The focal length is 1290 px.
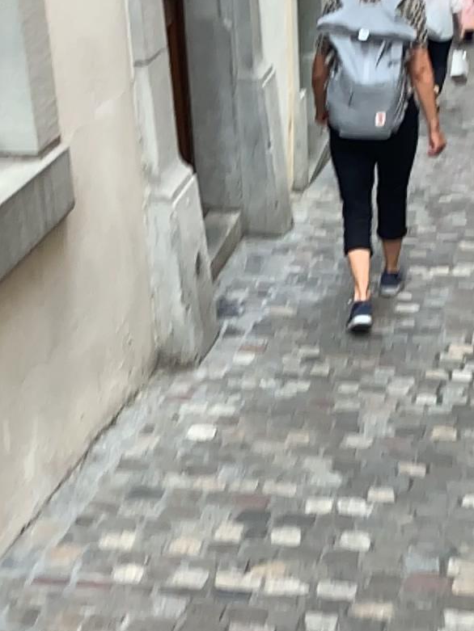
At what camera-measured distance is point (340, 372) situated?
14.2ft

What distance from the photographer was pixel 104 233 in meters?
4.04

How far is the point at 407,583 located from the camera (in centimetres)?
297

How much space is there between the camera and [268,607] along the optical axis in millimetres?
2858

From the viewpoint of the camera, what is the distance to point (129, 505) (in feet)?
11.1

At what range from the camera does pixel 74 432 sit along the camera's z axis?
12.3 ft

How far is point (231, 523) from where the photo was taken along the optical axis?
10.7ft

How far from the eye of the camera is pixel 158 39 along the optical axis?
190 inches
